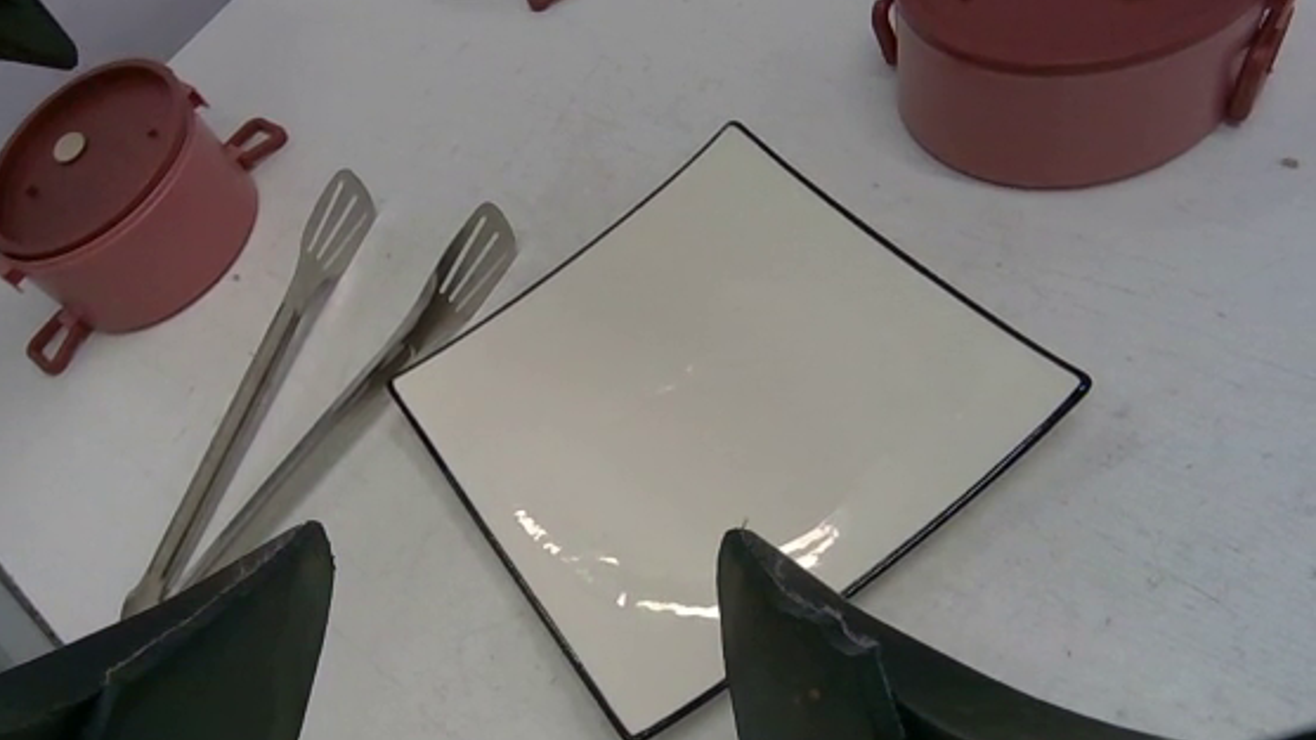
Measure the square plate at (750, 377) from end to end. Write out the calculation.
True size ≈ 21.4 cm
Edge pixels: (513, 572), (916, 262)
Size in pixels = sqrt((916 - 513)^2 + (572 - 262)^2) = 508 px
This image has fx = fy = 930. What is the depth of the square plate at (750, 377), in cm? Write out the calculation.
Distance = focal length * true size / size in pixels = 930 * 21.4 / 508 = 39.2 cm
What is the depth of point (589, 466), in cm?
39.6
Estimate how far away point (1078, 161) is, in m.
0.387
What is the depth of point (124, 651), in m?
0.092
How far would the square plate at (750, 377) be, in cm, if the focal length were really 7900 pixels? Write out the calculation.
Distance = focal length * true size / size in pixels = 7900 * 21.4 / 508 = 332.8 cm
